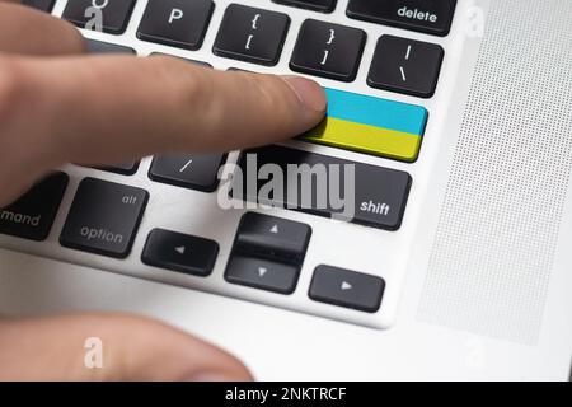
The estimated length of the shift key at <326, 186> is 3.8 cm.
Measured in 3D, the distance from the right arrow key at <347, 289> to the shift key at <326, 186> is 2.5 cm.
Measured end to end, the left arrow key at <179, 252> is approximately 1.6 cm.
